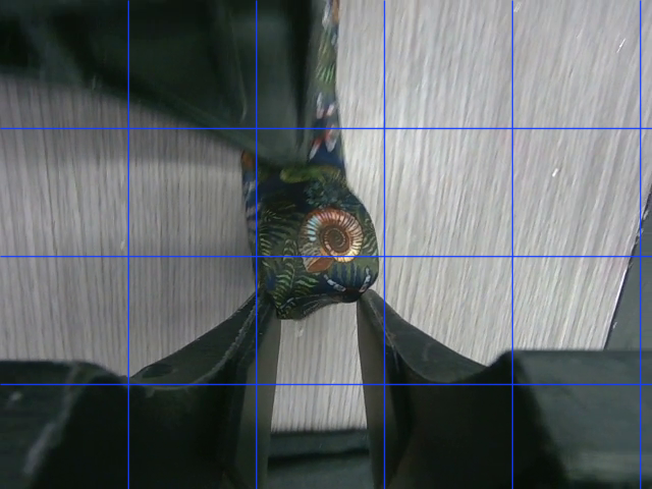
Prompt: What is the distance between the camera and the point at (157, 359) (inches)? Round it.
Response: About 7 inches.

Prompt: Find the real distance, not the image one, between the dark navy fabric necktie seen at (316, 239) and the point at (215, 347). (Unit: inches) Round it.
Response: About 2 inches.

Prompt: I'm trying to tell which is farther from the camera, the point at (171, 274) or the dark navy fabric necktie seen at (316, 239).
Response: The point at (171, 274).

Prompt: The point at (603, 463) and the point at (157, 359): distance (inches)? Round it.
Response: About 7 inches.

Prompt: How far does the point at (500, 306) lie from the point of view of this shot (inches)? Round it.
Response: About 8 inches.

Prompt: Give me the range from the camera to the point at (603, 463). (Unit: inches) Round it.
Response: About 1 inch.

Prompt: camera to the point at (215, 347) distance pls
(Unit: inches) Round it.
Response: About 3 inches.

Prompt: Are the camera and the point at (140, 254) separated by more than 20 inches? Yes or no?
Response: No.

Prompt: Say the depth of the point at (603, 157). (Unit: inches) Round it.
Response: About 8 inches.

